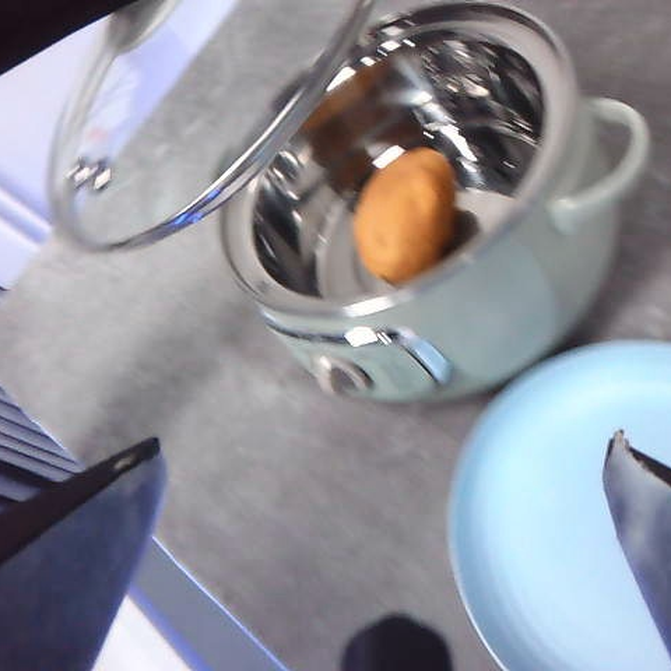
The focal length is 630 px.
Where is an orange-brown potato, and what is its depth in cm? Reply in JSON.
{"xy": [404, 213], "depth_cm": 39.5}
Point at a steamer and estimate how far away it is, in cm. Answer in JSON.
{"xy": [488, 302], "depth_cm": 33.5}
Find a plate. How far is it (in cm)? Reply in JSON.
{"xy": [587, 489], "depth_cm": 36.0}
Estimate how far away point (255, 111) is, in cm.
72.0
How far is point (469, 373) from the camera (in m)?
0.374
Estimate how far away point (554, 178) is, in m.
0.317
